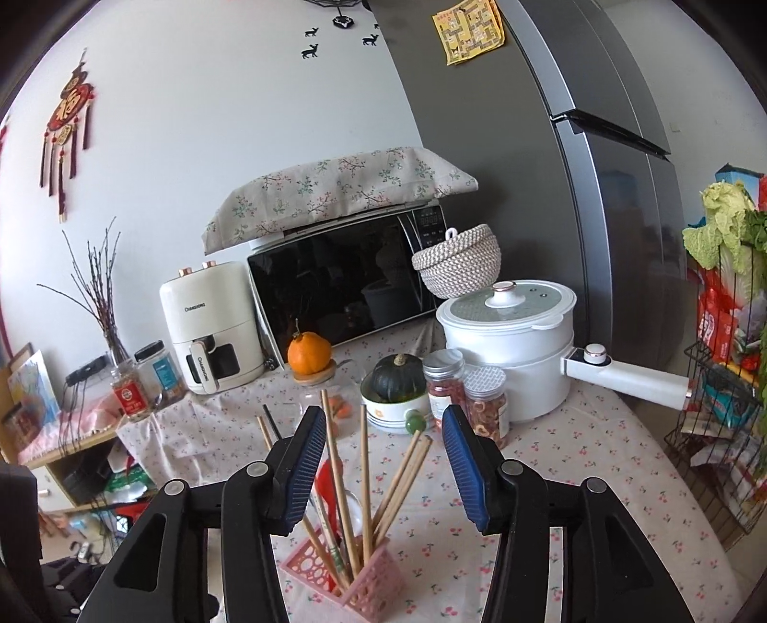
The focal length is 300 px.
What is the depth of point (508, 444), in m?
0.40
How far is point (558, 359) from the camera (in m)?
0.38
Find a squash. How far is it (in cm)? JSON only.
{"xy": [310, 353], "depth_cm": 48.9}
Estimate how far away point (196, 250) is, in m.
0.75
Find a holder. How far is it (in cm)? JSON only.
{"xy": [379, 582], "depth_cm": 20.2}
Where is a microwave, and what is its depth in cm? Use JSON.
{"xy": [342, 280], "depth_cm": 61.0}
